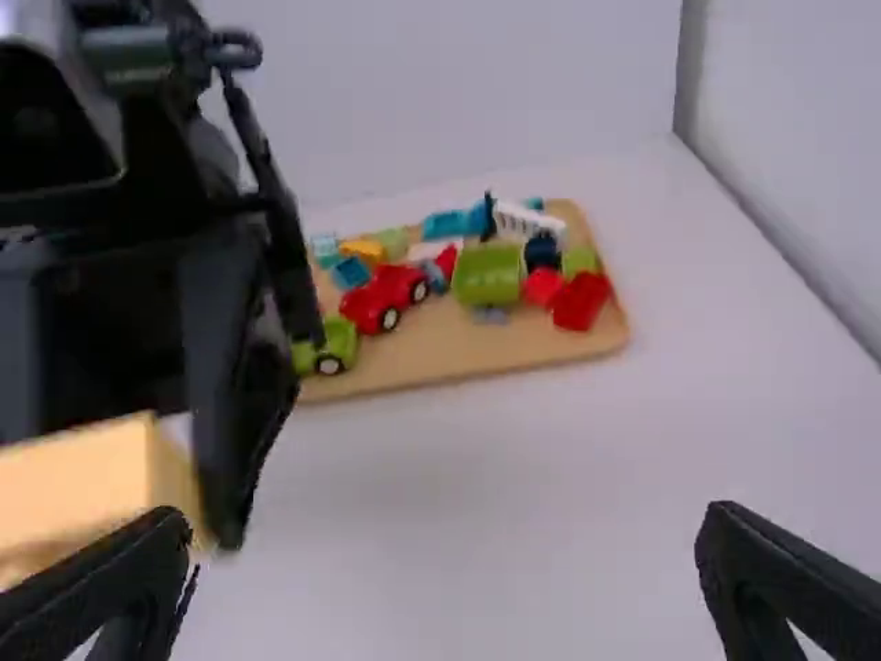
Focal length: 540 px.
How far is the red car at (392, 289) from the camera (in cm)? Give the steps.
True size: about 8.9 cm
Edges: (356, 324), (415, 268)
Size in the image = sqrt((415 - 356)^2 + (324 - 268)^2) = 81 px
Depth = focal length * true size / size in the image = 540 * 8.9 / 81 = 59.3 cm
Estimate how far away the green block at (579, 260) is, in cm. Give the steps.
True size: about 3.6 cm
Edges: (562, 266), (596, 256)
Size in the image = sqrt((596 - 562)^2 + (266 - 256)^2) = 35 px
Depth = focal length * true size / size in the image = 540 * 3.6 / 35 = 55.5 cm
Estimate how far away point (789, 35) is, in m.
0.50
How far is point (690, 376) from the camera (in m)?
0.44
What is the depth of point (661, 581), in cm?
33.3
